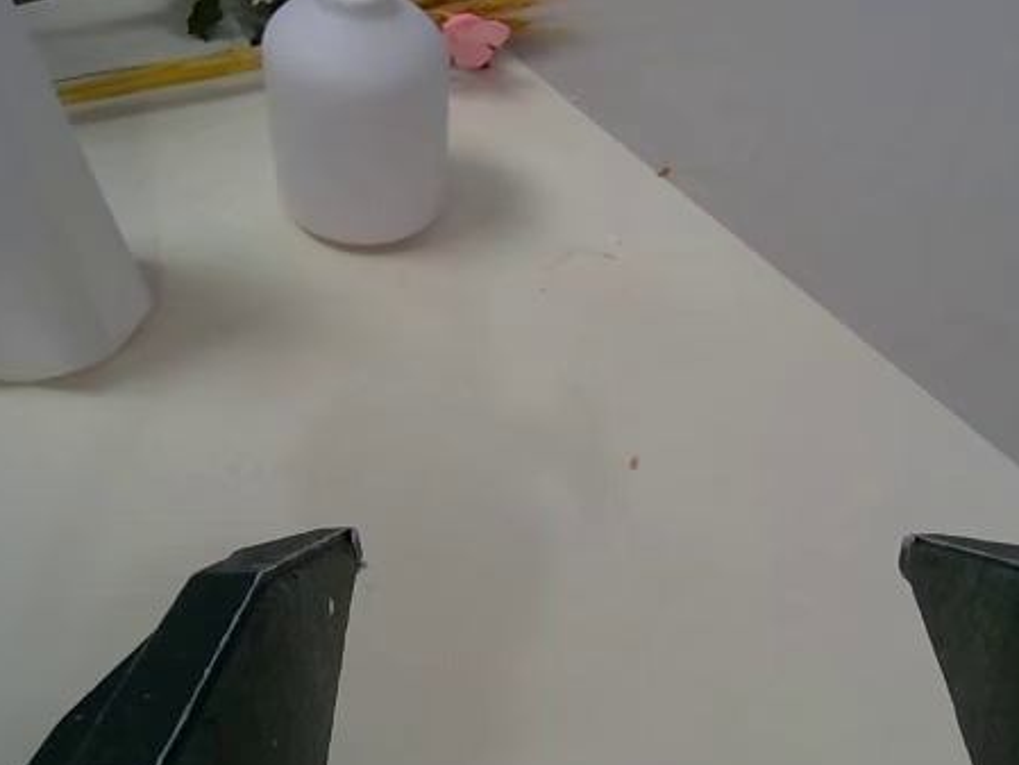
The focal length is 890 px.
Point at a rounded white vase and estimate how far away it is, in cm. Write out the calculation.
Position in the image: (352, 51)
Edges: (268, 106), (445, 106)
Size in pixels = 445 - 268 = 177 px
Real size ≈ 6.4 cm
Distance = focal length × real size / size in pixels = 890 × 6.4 / 177 = 32.2 cm
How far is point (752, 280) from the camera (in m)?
0.398
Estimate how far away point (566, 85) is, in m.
0.462
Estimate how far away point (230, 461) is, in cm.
29.1
